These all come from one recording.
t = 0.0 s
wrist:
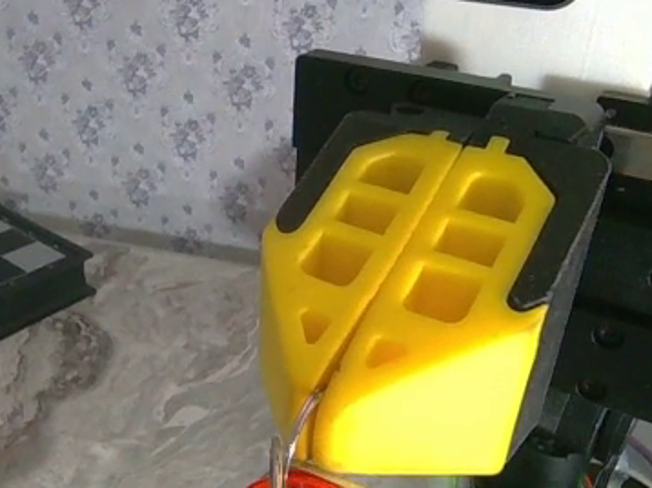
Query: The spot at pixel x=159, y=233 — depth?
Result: approx. 83.4 centimetres
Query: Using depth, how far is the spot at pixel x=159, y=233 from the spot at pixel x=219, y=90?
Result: approx. 19.4 centimetres
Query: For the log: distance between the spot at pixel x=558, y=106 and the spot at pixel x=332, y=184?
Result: approx. 5.1 centimetres
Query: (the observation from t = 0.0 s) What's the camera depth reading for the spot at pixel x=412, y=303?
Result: approx. 11.8 centimetres
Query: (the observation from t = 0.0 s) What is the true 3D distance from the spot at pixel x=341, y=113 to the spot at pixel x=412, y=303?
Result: approx. 6.7 centimetres
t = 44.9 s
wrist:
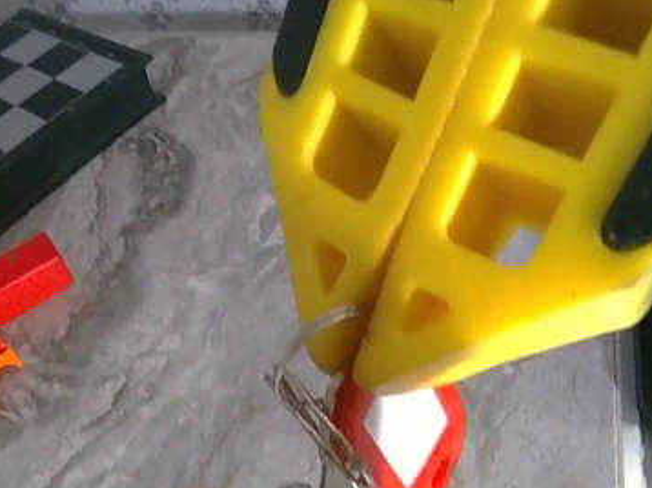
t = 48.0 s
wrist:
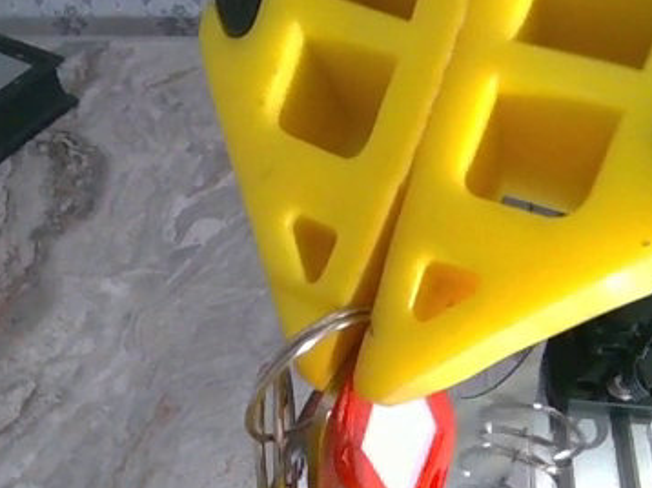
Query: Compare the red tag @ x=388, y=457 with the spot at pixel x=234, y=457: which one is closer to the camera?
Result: the red tag @ x=388, y=457
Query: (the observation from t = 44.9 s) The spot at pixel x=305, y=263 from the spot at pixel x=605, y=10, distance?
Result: approx. 4.4 centimetres
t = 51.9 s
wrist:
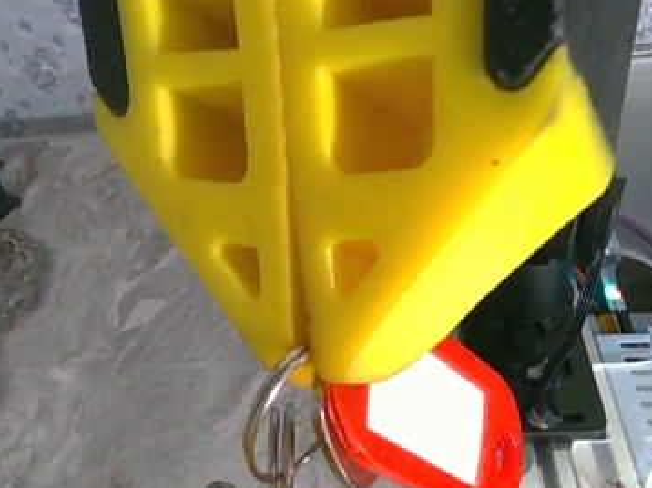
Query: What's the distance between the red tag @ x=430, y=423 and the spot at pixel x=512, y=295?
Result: approx. 33.6 centimetres
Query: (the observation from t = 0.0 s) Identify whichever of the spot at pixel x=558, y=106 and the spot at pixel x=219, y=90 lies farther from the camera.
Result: the spot at pixel x=219, y=90
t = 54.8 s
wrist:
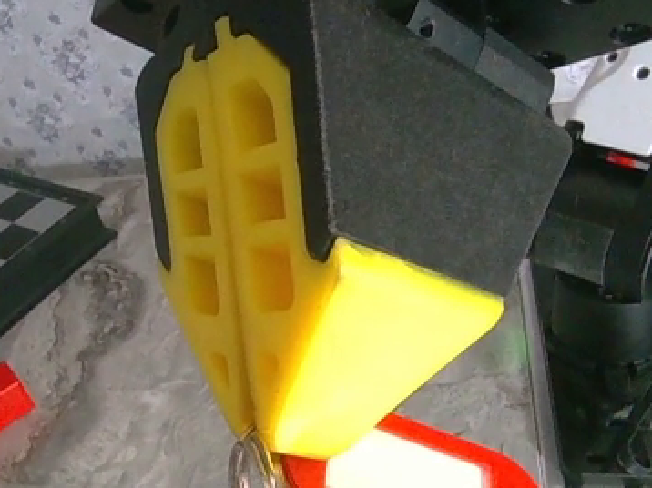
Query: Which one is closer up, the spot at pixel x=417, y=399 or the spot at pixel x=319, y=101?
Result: the spot at pixel x=319, y=101
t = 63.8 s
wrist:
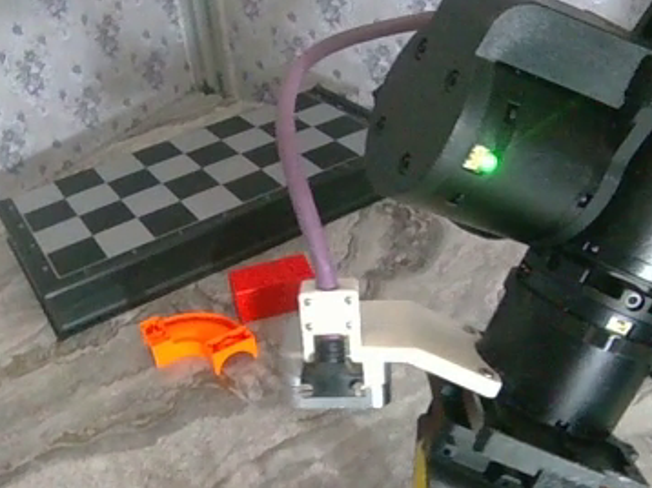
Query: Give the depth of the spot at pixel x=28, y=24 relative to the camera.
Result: approx. 72.7 centimetres
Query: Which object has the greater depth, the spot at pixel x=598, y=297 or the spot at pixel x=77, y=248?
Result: the spot at pixel x=77, y=248
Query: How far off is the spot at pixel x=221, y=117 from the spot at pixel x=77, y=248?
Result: approx. 32.1 centimetres
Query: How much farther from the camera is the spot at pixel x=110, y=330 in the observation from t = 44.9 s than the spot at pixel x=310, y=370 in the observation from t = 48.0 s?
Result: 36.8 centimetres
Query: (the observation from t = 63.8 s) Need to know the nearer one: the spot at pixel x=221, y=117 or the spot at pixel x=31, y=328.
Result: the spot at pixel x=31, y=328
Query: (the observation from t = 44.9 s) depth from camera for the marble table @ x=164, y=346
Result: approx. 42.8 centimetres
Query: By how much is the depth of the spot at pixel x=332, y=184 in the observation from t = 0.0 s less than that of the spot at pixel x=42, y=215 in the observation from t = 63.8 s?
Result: 46.8 centimetres
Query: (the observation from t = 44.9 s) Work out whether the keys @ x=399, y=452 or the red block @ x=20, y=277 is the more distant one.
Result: the red block
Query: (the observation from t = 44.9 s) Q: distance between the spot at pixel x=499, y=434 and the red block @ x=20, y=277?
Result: approx. 30.1 centimetres
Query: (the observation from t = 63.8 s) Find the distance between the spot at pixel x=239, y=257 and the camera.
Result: approx. 59.1 centimetres
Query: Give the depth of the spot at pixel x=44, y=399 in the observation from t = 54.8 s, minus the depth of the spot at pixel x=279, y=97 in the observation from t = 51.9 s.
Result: 42.4 centimetres
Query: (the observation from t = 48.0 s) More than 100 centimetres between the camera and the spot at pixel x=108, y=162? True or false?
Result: false
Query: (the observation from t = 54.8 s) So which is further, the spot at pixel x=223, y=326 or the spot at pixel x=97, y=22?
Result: the spot at pixel x=97, y=22
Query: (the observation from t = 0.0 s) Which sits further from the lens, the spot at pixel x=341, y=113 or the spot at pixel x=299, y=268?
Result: the spot at pixel x=341, y=113
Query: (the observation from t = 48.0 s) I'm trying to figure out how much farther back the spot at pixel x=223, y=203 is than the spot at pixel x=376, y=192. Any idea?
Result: approx. 42.4 centimetres
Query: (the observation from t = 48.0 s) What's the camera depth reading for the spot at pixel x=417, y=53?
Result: approx. 6.3 centimetres
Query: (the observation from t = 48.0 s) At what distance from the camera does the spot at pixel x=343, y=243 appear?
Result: approx. 6.7 centimetres
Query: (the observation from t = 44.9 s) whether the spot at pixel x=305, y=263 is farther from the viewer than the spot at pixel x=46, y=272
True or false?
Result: false
